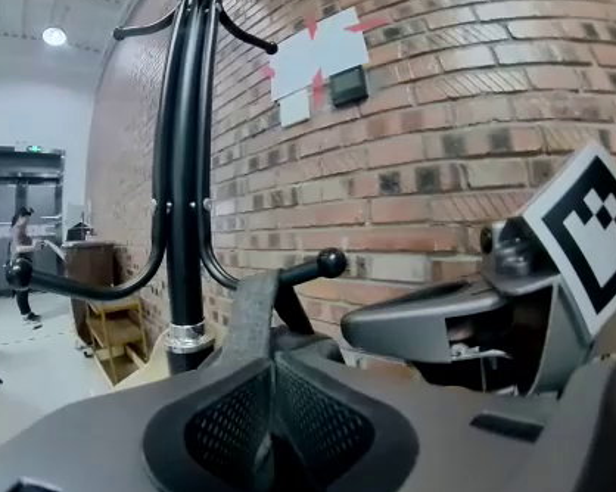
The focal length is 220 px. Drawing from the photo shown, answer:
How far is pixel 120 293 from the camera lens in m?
0.129

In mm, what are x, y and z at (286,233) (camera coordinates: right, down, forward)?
(-56, -34, 590)

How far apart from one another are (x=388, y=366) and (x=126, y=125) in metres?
2.363

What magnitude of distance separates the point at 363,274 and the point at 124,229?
5.909ft

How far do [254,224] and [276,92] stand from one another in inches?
15.88

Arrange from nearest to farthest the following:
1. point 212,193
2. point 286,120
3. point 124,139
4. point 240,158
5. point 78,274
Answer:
point 286,120 < point 240,158 < point 212,193 < point 78,274 < point 124,139

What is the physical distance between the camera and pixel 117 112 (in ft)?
5.266

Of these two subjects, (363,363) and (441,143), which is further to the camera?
(363,363)

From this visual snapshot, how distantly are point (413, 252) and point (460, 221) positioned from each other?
0.106 m

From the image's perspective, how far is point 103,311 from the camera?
2.816 ft

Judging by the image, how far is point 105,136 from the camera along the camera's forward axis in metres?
1.909

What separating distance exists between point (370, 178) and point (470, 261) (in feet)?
0.838

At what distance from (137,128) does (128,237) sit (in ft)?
2.685

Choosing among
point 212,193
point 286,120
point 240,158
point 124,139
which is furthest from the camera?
point 124,139

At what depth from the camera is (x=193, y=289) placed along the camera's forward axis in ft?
0.578

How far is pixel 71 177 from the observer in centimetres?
258.4

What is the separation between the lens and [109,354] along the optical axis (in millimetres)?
854

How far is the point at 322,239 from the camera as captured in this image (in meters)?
0.537

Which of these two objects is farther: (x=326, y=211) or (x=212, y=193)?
(x=212, y=193)

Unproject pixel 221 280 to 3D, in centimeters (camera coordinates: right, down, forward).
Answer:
(-6.9, 2.8, 16.8)

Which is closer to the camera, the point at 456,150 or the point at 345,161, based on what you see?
the point at 456,150

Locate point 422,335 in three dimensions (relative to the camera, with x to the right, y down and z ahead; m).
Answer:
(0.058, 0.044, 0.103)

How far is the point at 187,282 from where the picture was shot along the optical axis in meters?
0.173
